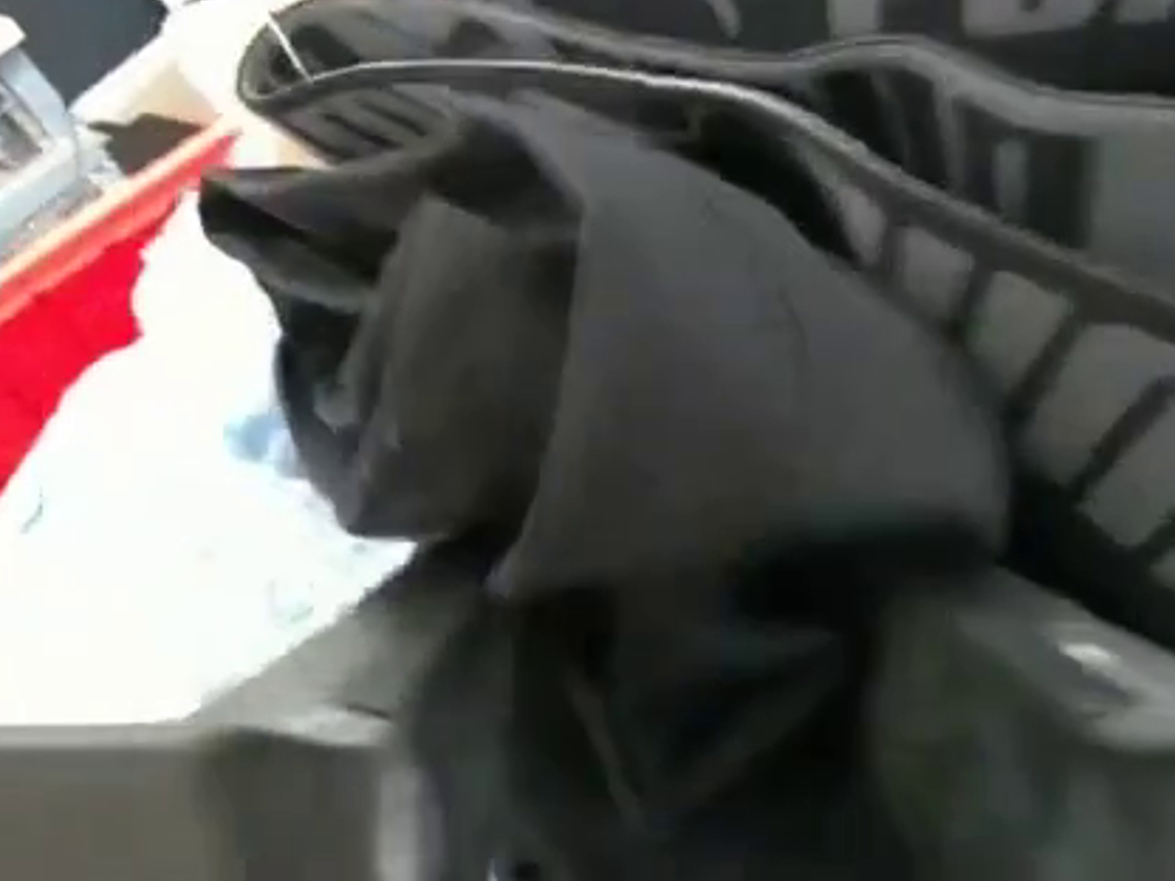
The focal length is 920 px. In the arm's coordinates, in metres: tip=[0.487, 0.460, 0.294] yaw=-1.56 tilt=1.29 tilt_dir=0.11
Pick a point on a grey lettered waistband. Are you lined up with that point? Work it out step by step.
Grey lettered waistband: pixel (1150, 430)
Spot straight below the gripper: (677, 541)
Offset right in the image ≈ 0.046 m
Offset up in the image ≈ -0.015 m, ignoring height (the point only appears above the landing spot because of the viewpoint)
Image right, in the arm's axes = (cos(yaw), sin(yaw)) = (cos(-1.56), sin(-1.56)) = (0.011, -1.000)
Image up, in the arm's axes = (-sin(yaw), cos(yaw)) = (1.000, 0.011)
Move = offset right × image right + offset up × image up = 0.046 × (0.011, -1.000) + (-0.015) × (1.000, 0.011) = (-0.014, -0.046) m
Target = tip + move = (0.487, 0.460) + (-0.014, -0.046) = (0.473, 0.414) m
Length of the move = √((-0.014)² + (-0.046)²) = 0.048 m
Lined up (within 0.02 m)? 0.048 ≥ 0.02, so no
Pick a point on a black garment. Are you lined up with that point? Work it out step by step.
Black garment: pixel (667, 430)
Spot straight below the gripper: (677, 541)
Offset right in the image ≈ 0.007 m
Offset up in the image ≈ -0.015 m, ignoring height (the point only appears above the landing spot because of the viewpoint)
Image right, in the arm's axes = (cos(yaw), sin(yaw)) = (cos(-1.56), sin(-1.56)) = (0.011, -1.000)
Image up, in the arm's axes = (-sin(yaw), cos(yaw)) = (1.000, 0.011)
Move = offset right × image right + offset up × image up = 0.007 × (0.011, -1.000) + (-0.015) × (1.000, 0.011) = (-0.015, -0.007) m
Target = tip + move = (0.487, 0.460) + (-0.015, -0.007) = (0.472, 0.453) m
Length of the move = √((-0.015)² + (-0.007)²) = 0.017 m
Lined up (within 0.02 m)? 0.017 < 0.02, so yes
